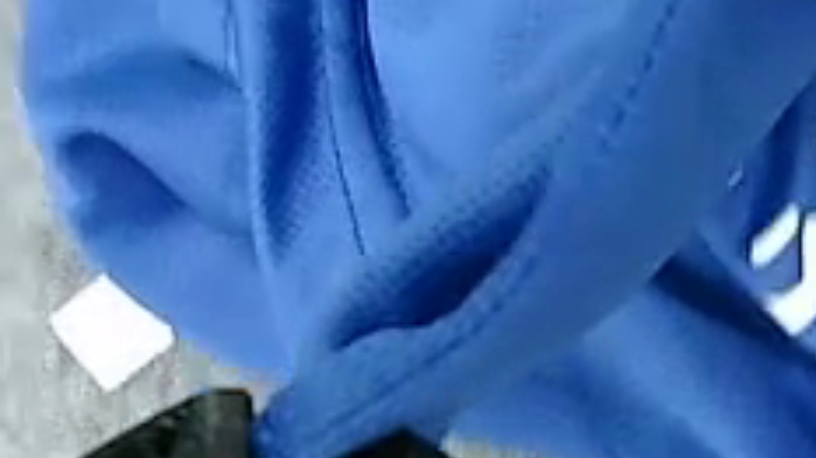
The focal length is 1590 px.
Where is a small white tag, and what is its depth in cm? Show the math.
Position in the image: (103, 323)
Edge pixels: (78, 292), (142, 366)
Apparent size = √((142 - 78)² + (366 - 292)²) = 98 px
True size ≈ 1.6 cm
Depth = focal length × true size / apparent size = 1590 × 1.6 / 98 = 26.0 cm
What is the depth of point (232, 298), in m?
0.231
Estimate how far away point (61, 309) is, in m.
0.258
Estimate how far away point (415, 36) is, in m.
0.199
